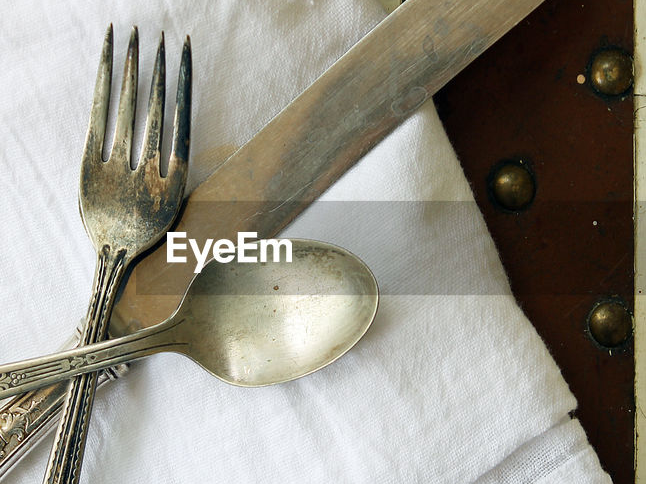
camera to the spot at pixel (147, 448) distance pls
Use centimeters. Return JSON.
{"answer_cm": 26.1}

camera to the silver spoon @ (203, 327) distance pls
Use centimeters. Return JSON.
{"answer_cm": 25.4}

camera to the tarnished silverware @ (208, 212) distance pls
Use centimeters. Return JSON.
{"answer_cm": 25.5}

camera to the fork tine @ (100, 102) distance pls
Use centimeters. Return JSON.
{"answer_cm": 25.8}

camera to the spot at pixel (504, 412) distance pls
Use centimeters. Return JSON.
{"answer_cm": 26.1}

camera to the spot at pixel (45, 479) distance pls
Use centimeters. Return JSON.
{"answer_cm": 25.1}

